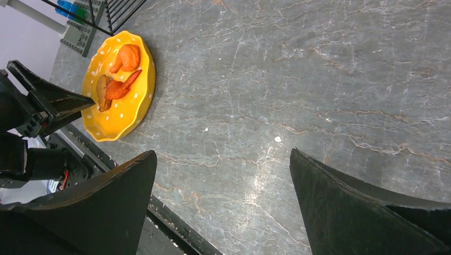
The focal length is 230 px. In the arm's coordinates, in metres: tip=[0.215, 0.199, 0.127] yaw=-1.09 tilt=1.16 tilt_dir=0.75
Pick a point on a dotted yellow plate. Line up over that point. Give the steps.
Dotted yellow plate: pixel (110, 124)
Spot straight below the gripper: (280, 161)
Error right in the image: about -0.302 m
Error up in the image: about 0.074 m
Image right, in the arm's axes = (cos(yaw), sin(yaw)) = (cos(-1.09), sin(-1.09)) = (0.462, -0.887)
Image up, in the arm's axes = (-sin(yaw), cos(yaw)) = (0.887, 0.462)
Move = error right * image right + error up * image up = -0.302 * (0.462, -0.887) + 0.074 * (0.887, 0.462) = (-0.074, 0.302) m
Target = tip + move = (0.215, 0.199) + (-0.074, 0.302) = (0.141, 0.501) m
Distance to move = sqrt((-0.074)^2 + 0.302^2) = 0.311 m
Lined up before moving (within 0.02 m)? 0.311 >= 0.02, so no
